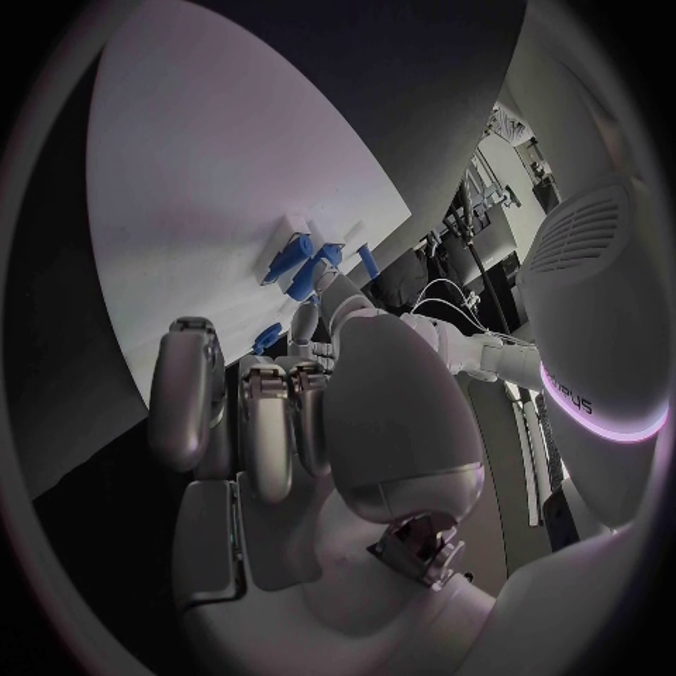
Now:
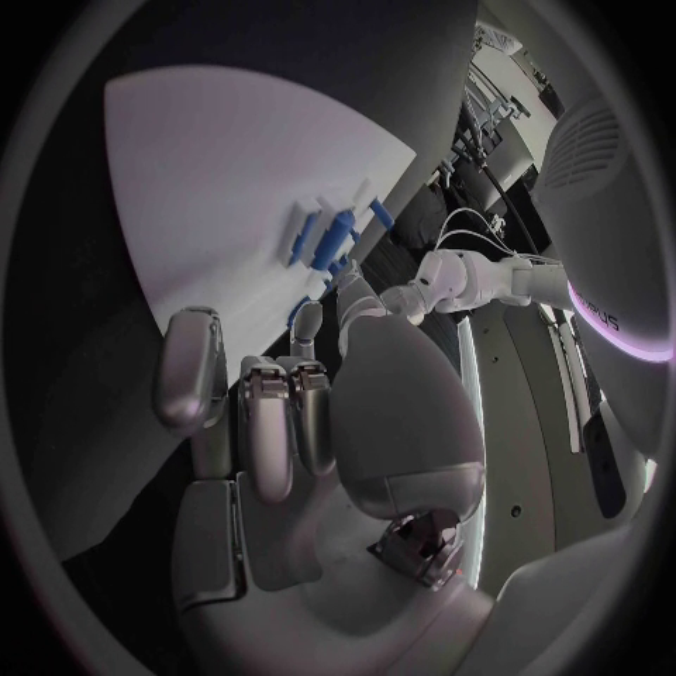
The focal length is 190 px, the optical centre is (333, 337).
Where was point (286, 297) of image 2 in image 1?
[256, 318]
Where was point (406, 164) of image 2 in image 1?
[400, 220]
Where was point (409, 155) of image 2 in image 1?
[404, 213]
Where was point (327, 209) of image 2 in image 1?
[316, 235]
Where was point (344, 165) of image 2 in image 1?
[341, 197]
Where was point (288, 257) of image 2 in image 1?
[264, 273]
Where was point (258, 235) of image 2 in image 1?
[236, 238]
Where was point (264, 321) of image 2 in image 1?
[227, 336]
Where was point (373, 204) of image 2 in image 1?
[362, 250]
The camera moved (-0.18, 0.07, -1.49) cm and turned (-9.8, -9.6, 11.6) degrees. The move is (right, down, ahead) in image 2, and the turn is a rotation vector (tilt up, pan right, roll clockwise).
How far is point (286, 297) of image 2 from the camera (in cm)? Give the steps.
Same point in image 1: (256, 318)
Lens distortion: too large to triangulate
Estimated depth ~ 27.7 cm
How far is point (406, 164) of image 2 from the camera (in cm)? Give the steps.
Same point in image 1: (400, 220)
Lens distortion: too large to triangulate
Estimated depth ~ 25.8 cm
